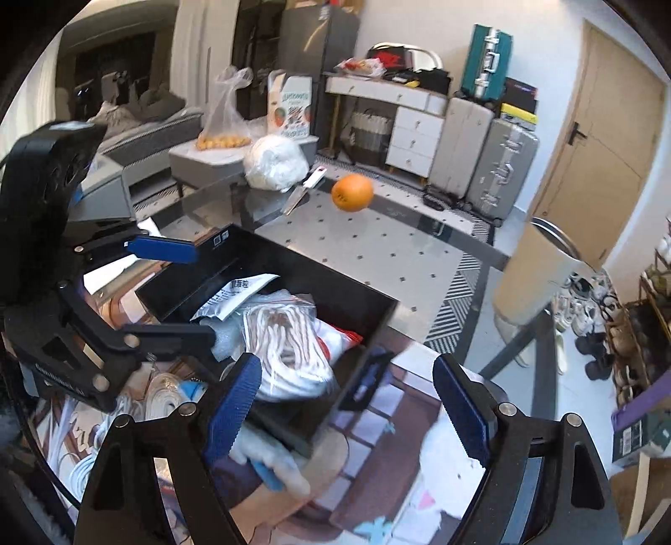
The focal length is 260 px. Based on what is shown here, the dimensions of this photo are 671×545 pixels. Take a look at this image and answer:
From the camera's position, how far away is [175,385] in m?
0.162

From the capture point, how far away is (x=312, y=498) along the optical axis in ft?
0.456

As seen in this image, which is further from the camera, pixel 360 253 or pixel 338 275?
pixel 360 253

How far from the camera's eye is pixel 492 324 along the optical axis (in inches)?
11.38

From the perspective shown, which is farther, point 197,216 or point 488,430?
point 197,216

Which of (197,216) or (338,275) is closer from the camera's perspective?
(338,275)

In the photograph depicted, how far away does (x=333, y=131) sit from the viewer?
201.8 centimetres

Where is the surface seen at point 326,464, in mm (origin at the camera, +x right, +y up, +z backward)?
(-16, -130, -161)

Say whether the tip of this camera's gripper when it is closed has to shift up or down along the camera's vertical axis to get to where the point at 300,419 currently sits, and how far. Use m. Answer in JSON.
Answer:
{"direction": "down", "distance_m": 0.063}

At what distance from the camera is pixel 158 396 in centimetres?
15.1

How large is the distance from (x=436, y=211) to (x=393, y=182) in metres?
0.438

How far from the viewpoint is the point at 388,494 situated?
14.7 centimetres

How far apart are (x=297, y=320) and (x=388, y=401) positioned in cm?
10.4

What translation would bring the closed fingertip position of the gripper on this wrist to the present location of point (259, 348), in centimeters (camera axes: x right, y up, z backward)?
(-5.9, -0.1, -2.9)

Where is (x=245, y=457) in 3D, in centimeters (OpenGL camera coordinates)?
(-7.0, -11.3, -13.8)

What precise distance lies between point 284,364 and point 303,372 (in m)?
0.012

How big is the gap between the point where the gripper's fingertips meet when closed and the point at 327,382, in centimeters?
2.4

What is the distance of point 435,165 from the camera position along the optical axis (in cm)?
160.1

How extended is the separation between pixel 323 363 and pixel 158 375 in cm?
15.2

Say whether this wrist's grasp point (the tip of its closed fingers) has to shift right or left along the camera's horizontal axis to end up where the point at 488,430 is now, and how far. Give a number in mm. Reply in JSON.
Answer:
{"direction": "right", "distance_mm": 42}

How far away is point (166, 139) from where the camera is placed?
1190 mm

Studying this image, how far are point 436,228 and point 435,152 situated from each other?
4.823ft

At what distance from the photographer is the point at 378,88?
1430 millimetres

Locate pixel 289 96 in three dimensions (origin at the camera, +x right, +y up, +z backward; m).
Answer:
(-0.256, 0.858, -0.877)

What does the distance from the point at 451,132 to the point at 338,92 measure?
93.2 centimetres

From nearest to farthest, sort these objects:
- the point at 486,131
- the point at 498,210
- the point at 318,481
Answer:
the point at 318,481 → the point at 486,131 → the point at 498,210

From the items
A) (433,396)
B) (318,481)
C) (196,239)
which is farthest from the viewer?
(196,239)
